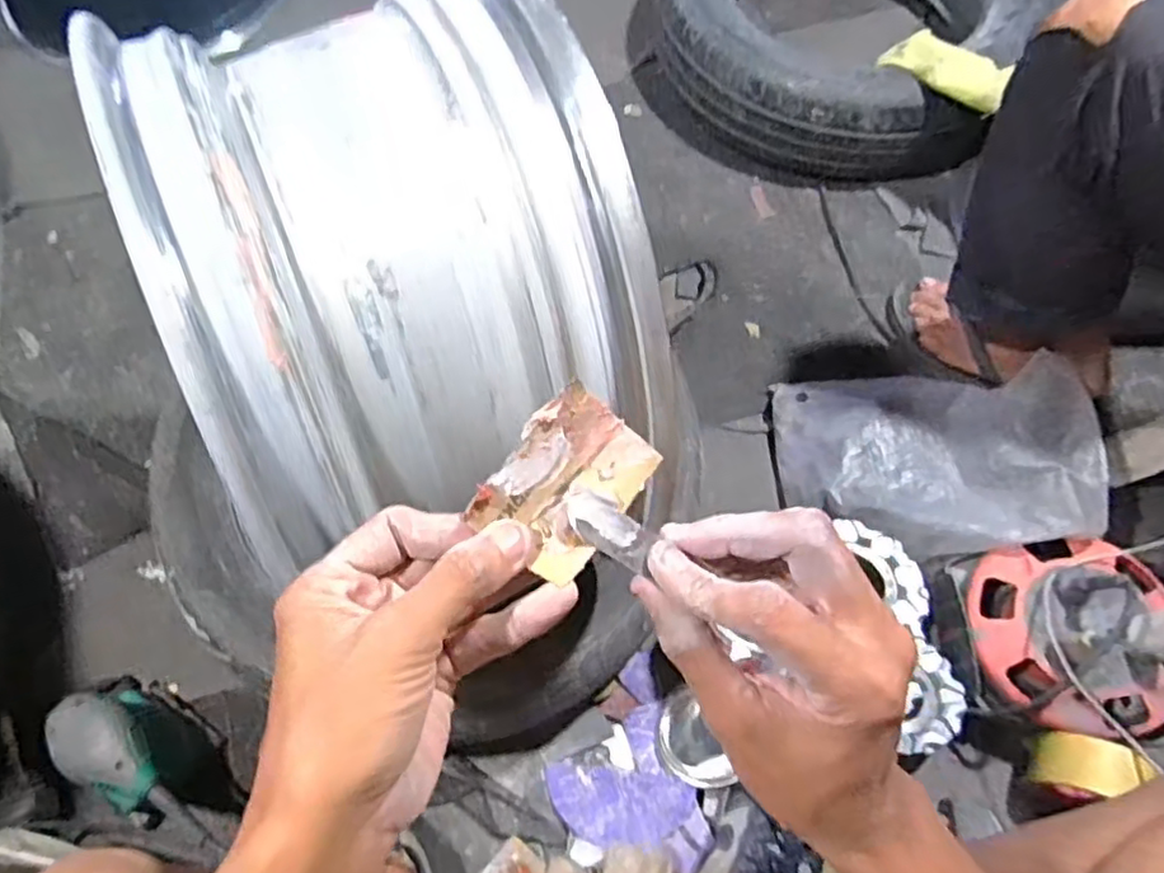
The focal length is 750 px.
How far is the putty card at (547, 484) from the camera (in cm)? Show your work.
Edge pixels: (637, 433), (530, 570)
Real size ≈ 6.7 cm
Apparent size = √((637 − 530)² + (570 − 433)²) = 174 px
Depth = focal length × real size ÷ apparent size = 750 × 6.7 ÷ 174 = 28.9 cm
